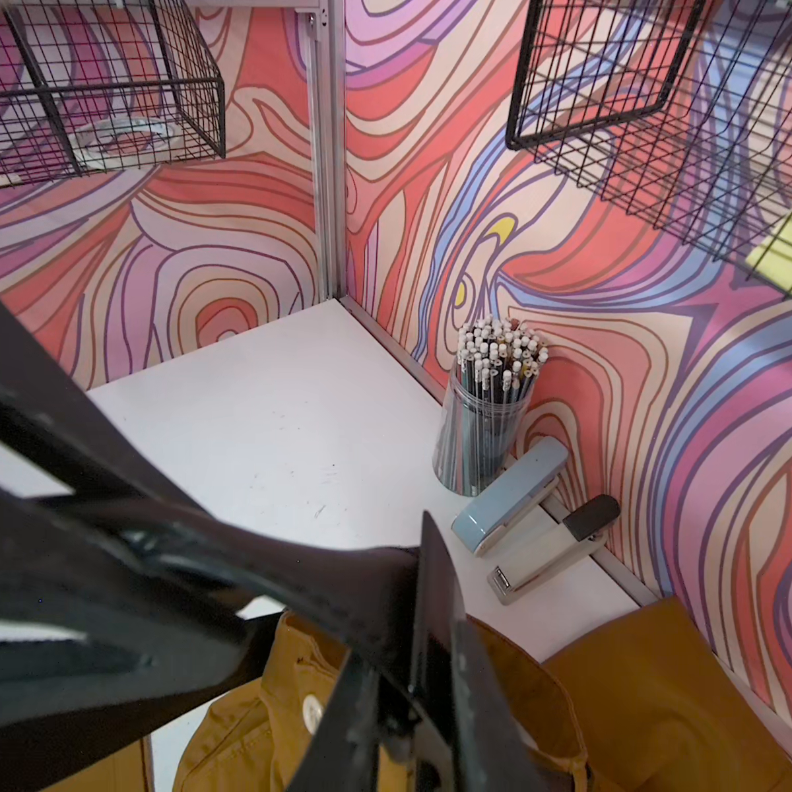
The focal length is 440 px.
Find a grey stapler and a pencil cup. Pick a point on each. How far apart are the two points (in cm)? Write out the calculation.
Grey stapler: pixel (518, 490), depth ≈ 46.9 cm
Pencil cup: pixel (478, 422), depth ≈ 44.4 cm
Gap across the image ≈ 8.3 cm
Depth gap = 46.9 − 44.4 = 2.5 cm
Distance = √(gap across the image² + depth gap²) = √(8.3² + 2.5²) = 8.7 cm
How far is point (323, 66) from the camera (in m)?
0.546
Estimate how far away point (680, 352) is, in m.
0.384
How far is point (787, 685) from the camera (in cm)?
41.0
